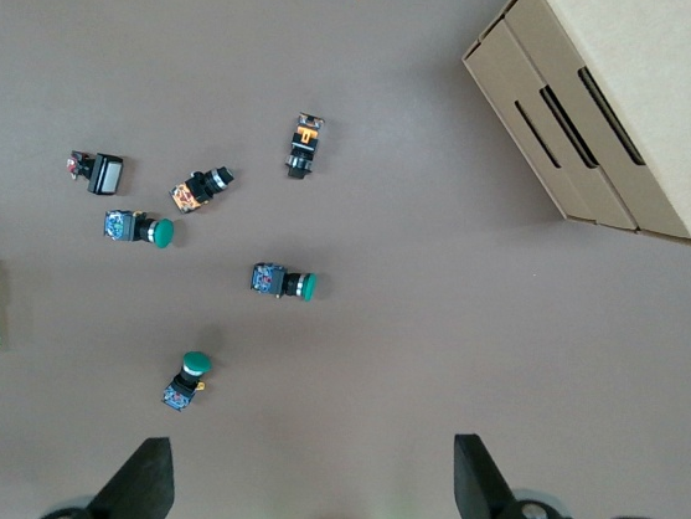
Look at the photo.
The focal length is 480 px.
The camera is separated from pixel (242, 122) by 0.611 m.
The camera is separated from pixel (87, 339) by 0.666 m.
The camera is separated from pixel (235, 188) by 0.624 m.
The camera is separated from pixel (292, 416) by 0.677 m.
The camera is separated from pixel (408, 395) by 0.666 m.
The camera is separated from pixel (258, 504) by 0.703 m.
